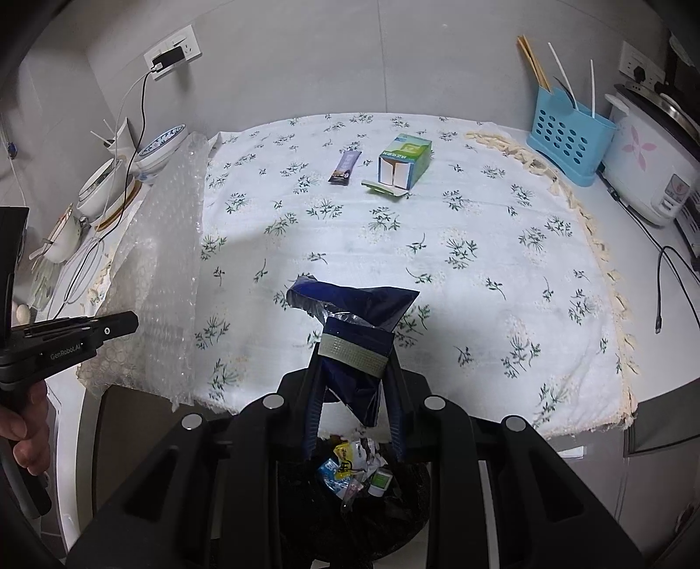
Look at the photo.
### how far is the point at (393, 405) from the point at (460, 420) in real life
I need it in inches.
approx. 0.9 in

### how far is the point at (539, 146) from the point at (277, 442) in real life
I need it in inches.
approx. 22.7 in

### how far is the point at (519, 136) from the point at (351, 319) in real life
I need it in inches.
approx. 22.1 in

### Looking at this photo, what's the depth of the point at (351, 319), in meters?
approx. 0.119 m

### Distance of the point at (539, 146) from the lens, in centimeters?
approx. 37.8 cm

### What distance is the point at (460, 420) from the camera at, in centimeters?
approx. 6.6 cm

